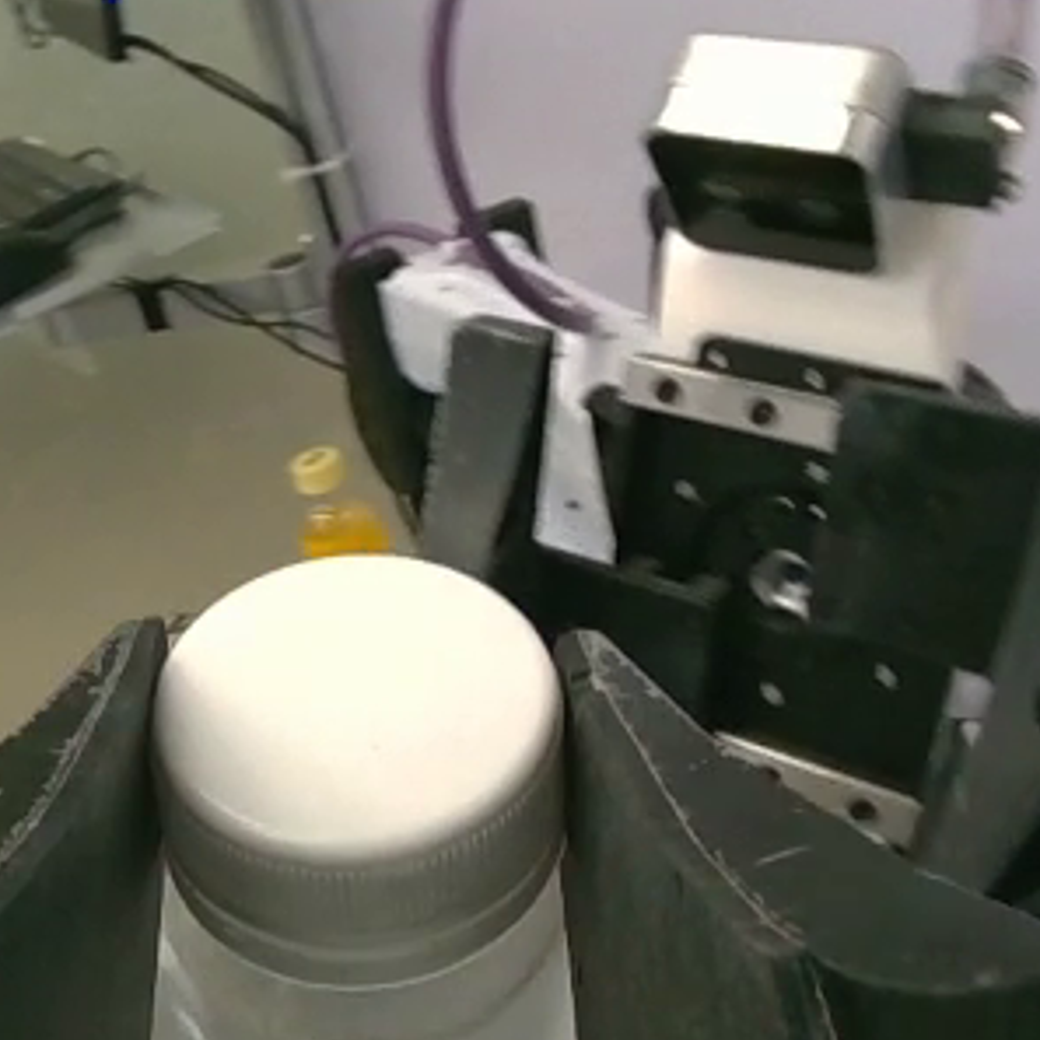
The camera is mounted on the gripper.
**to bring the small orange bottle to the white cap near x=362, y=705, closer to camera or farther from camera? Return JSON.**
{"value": "closer"}

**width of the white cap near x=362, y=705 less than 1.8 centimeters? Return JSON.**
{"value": false}

